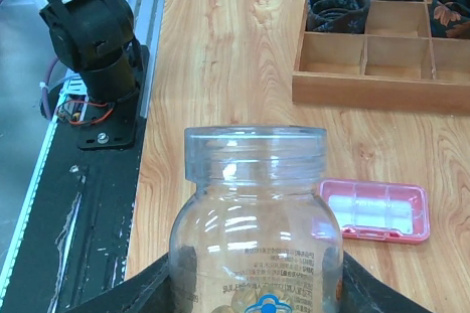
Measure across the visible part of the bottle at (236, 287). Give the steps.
Physical size ≈ 4.3 cm
Endpoints: (173, 287), (340, 287)
Size in the image = 340 − 173 = 167 px
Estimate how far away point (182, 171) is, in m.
0.466
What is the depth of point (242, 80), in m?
0.551
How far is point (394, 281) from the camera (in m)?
0.383
